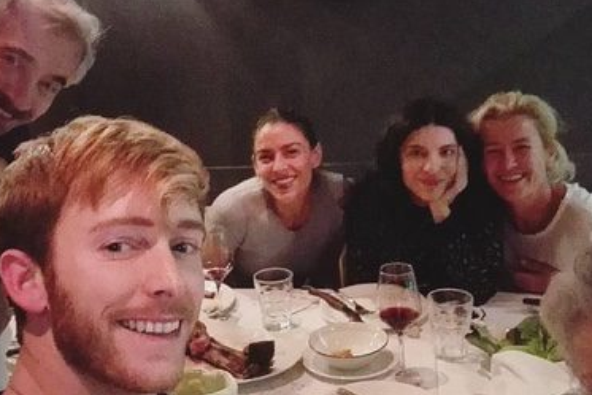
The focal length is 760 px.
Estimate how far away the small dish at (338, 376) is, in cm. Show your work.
Edge pixels: (303, 365), (395, 364)
Physical span parallel to the image plane: about 18.2 cm
Apparent span = sqrt((395 - 303)^2 + (365 - 364)^2) = 92 px
Depth = focal length * physical span / apparent span = 760 * 18.2 / 92 = 150.3 cm
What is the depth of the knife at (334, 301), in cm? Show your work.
Edge pixels: (308, 286), (362, 321)
Physical span parallel to the image plane: about 15.4 cm
Apparent span = sqrt((362 - 308)^2 + (321 - 286)^2) = 64 px
Depth = focal length * physical span / apparent span = 760 * 15.4 / 64 = 182.9 cm
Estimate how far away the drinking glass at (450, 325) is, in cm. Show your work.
Edge pixels: (450, 288), (450, 361)
Physical span parallel to the image plane: about 14.7 cm
Apparent span = 361 - 288 = 73 px
Depth = focal length * physical span / apparent span = 760 * 14.7 / 73 = 153.0 cm
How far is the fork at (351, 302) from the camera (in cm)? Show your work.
Edge pixels: (328, 289), (373, 314)
Physical span parallel to the image plane: about 12.1 cm
Apparent span = sqrt((373 - 328)^2 + (314 - 289)^2) = 51 px
Depth = focal length * physical span / apparent span = 760 * 12.1 / 51 = 180.3 cm
